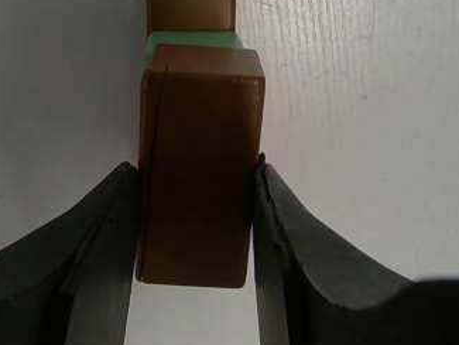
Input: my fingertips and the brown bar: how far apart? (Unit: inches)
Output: 0.5 inches
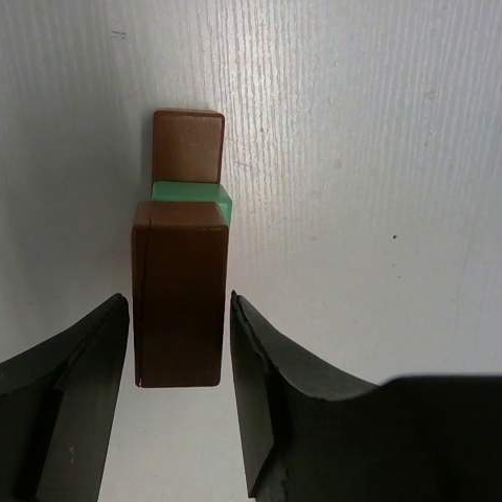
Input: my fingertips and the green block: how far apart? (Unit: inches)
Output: 1.8 inches
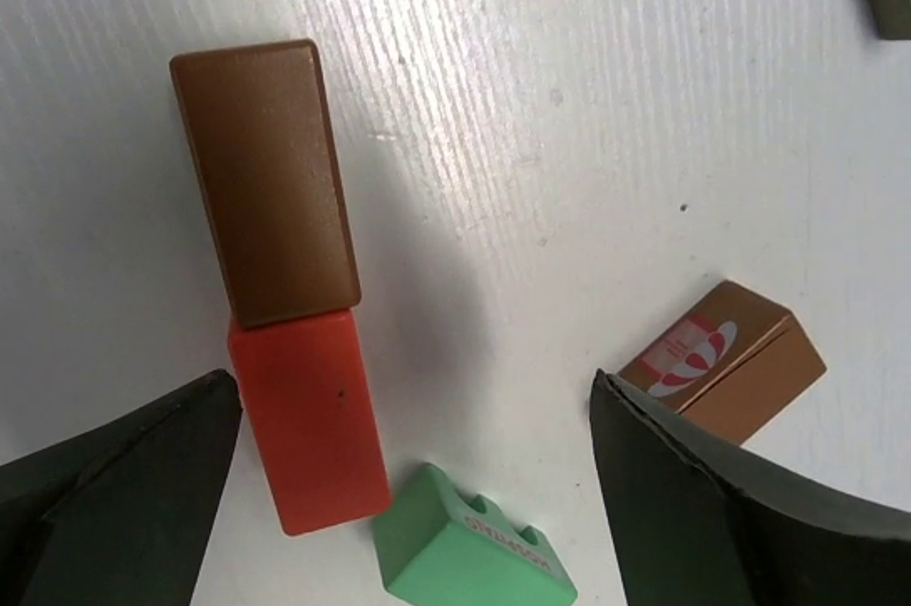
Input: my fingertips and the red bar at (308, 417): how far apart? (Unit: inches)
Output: 1.2 inches
